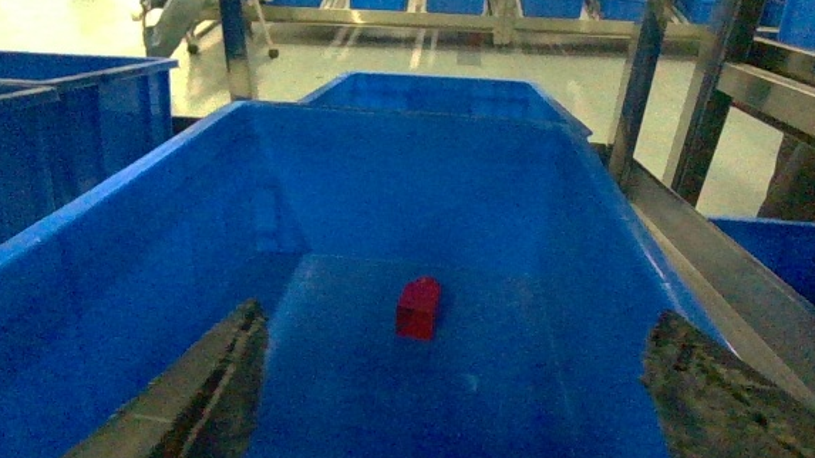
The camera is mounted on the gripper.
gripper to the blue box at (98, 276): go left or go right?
left
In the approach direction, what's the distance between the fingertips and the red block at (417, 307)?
roughly 296mm
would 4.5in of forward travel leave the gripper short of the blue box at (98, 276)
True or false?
true
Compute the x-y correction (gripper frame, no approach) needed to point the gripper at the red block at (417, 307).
1mm left and 258mm down
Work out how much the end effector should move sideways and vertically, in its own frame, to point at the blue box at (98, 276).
186mm left and 134mm down
